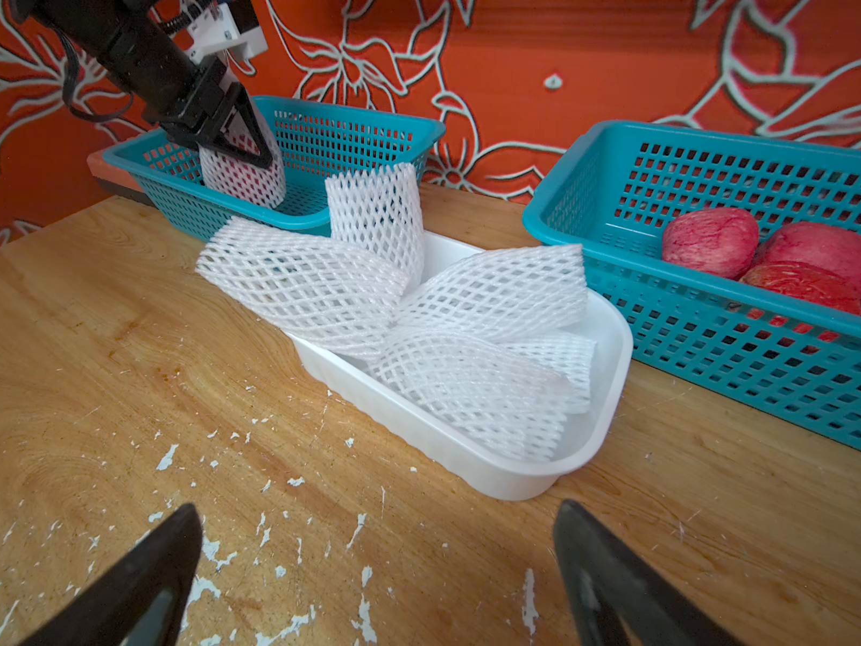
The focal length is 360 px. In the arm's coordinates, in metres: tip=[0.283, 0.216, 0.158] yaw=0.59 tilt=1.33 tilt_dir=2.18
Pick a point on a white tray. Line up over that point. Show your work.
White tray: pixel (503, 478)
Spot straight below the gripper: (394, 644)
Error right in the image ≈ 0.062 m
Error up in the image ≈ 0.058 m
Image right, in the arm's axes = (cos(yaw), sin(yaw)) = (cos(0.59), sin(0.59)) = (0.831, 0.556)
Image up, in the arm's axes = (-sin(yaw), cos(yaw)) = (-0.556, 0.831)
Move = error right · image right + error up · image up = 0.062 · (0.831, 0.556) + 0.058 · (-0.556, 0.831) = (0.019, 0.083) m
Goal = tip + move = (0.283, 0.216) + (0.019, 0.083) = (0.302, 0.299) m
Distance to move = √(0.019² + 0.083²) = 0.085 m
Lined up already (within 0.02 m)? 0.085 ≥ 0.02, so no
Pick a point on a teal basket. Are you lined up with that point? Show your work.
Teal basket: pixel (808, 362)
Spot straight below the gripper: (394, 644)
Error right in the image ≈ 0.257 m
Error up in the image ≈ 0.114 m
Image right, in the arm's axes = (cos(yaw), sin(yaw)) = (cos(0.59), sin(0.59)) = (0.831, 0.556)
Image up, in the arm's axes = (-sin(yaw), cos(yaw)) = (-0.556, 0.831)
Move = error right · image right + error up · image up = 0.257 · (0.831, 0.556) + 0.114 · (-0.556, 0.831) = (0.150, 0.238) m
Goal = tip + move = (0.283, 0.216) + (0.150, 0.238) = (0.433, 0.454) m
Distance to move = √(0.150² + 0.238²) = 0.281 m
Lined up (within 0.02 m)? 0.281 ≥ 0.02, so no
